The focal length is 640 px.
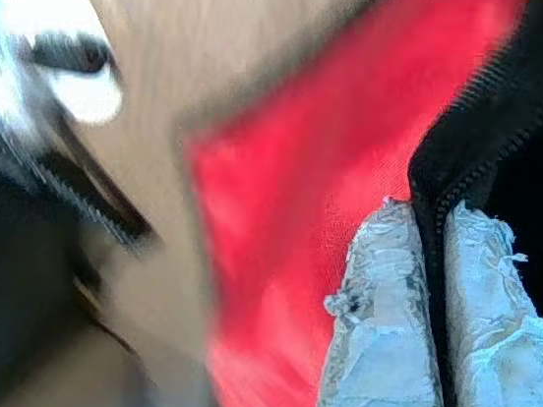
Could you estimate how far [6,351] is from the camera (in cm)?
58.4

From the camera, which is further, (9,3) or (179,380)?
(179,380)

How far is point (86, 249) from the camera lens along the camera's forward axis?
2.004 feet

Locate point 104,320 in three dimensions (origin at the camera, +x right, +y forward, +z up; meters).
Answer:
(-0.175, 0.707, -0.127)

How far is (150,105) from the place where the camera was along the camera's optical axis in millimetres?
440

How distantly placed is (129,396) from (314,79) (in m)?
0.560

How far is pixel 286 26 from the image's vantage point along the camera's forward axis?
1.105 feet

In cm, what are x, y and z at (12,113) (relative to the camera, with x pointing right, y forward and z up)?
(-17.5, 48.1, 6.0)

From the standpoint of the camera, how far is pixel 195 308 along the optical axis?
22.77 inches

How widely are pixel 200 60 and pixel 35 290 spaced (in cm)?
28.5

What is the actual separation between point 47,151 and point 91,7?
13.7 centimetres

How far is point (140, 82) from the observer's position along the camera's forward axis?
0.432 meters

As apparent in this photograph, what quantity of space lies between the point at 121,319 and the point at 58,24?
346mm

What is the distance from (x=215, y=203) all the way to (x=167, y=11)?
11.3 centimetres

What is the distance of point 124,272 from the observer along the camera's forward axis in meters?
0.609

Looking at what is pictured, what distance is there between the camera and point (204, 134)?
1.398 ft

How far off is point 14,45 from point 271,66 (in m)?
0.177

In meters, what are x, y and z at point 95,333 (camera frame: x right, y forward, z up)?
(-0.190, 0.728, -0.145)

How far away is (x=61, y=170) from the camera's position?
51.4cm
